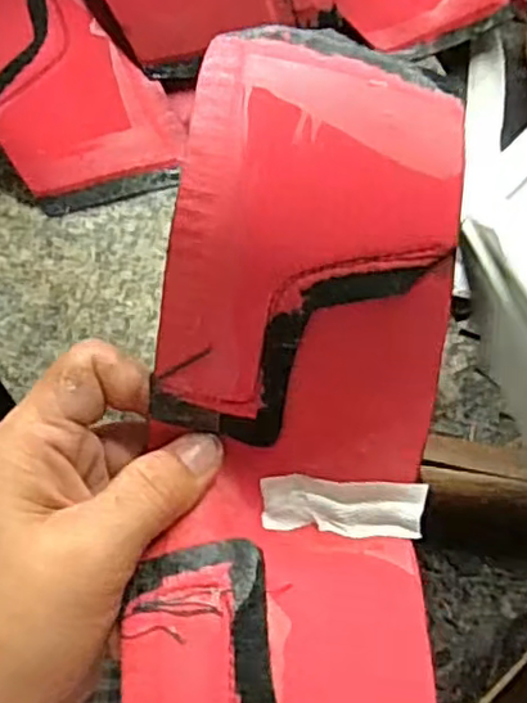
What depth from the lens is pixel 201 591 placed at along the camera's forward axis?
224 millimetres

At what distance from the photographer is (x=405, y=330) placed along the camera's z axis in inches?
9.01

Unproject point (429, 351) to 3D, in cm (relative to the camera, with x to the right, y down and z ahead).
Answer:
(4.7, 0.0, 23.0)

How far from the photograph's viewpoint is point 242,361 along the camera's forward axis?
0.237 m

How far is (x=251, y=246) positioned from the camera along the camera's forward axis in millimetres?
222

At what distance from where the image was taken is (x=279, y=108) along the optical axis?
22.3cm

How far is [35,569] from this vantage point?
21.3cm

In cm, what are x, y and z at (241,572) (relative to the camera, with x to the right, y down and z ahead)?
(-0.7, 6.3, 22.8)

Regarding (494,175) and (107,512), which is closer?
(107,512)

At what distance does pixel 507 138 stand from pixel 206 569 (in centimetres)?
27.8

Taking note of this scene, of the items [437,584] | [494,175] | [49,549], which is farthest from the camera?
[494,175]

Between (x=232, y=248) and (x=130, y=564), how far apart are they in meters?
0.094

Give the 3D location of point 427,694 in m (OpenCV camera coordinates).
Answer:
(0.040, 0.084, 0.203)

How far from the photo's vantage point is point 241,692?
208 millimetres

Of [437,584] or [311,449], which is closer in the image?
[311,449]

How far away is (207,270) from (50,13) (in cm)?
19.5

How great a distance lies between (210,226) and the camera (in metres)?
0.222

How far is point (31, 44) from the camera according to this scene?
1.132ft

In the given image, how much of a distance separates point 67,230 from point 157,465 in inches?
6.05

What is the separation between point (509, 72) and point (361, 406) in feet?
0.861

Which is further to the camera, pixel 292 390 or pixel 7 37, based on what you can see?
pixel 7 37

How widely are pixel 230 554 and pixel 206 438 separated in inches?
1.48

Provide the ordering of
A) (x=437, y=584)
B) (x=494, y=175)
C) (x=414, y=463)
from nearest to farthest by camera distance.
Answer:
(x=414, y=463) < (x=437, y=584) < (x=494, y=175)
